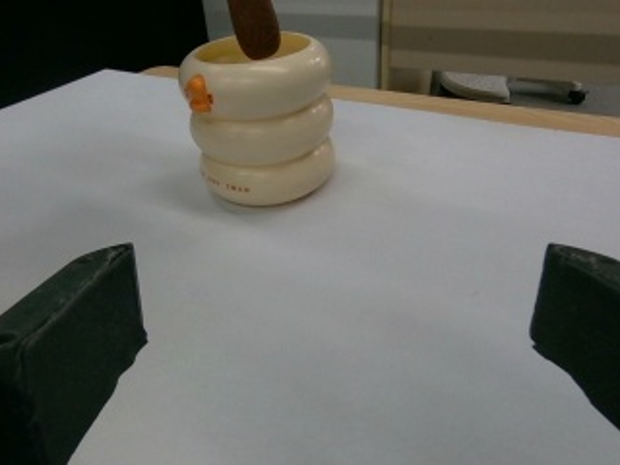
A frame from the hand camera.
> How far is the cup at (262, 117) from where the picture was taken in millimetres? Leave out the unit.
261
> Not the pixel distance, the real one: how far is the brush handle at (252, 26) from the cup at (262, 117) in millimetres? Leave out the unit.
57
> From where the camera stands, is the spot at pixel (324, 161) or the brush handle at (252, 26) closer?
brush handle at (252, 26)
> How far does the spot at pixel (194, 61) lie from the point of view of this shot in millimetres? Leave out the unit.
259
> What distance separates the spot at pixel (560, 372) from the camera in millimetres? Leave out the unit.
185
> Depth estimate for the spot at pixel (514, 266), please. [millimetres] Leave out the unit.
239
